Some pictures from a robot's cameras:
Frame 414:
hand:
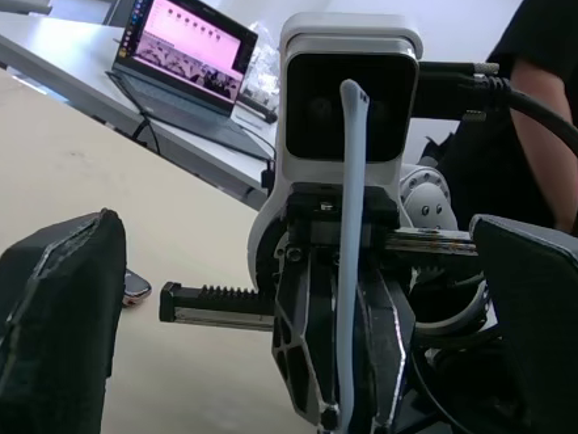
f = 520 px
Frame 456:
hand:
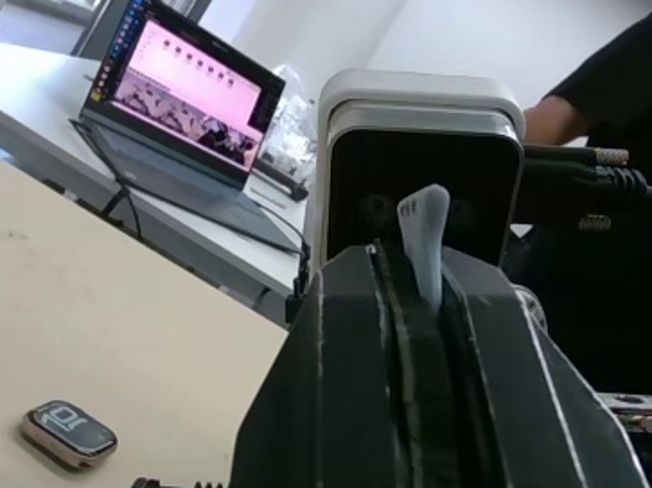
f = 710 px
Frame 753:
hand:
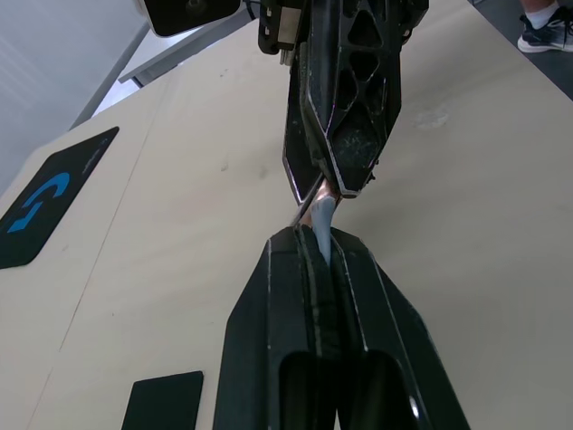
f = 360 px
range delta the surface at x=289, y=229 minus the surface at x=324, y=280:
2.3 cm
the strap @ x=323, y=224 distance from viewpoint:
8.6 cm
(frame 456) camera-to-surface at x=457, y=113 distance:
14.2 cm
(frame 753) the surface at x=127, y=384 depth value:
23.5 cm
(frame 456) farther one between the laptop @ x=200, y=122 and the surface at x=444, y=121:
the laptop @ x=200, y=122
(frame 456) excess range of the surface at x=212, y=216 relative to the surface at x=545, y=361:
98.8 cm
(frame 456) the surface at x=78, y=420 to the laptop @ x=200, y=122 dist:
100.6 cm
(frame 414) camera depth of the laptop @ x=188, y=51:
128.1 cm
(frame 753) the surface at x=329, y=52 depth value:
9.6 cm
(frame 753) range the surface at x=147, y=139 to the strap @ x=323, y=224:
45.5 cm
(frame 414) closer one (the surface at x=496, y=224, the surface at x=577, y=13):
the surface at x=496, y=224
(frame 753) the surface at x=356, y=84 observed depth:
9.5 cm
